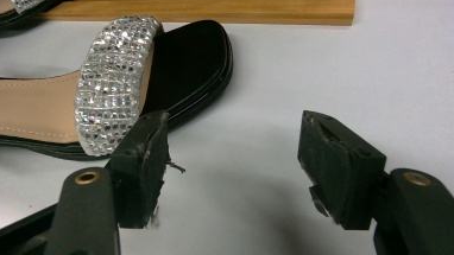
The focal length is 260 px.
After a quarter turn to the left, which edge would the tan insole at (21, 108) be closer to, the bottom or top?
bottom
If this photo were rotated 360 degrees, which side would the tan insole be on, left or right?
left
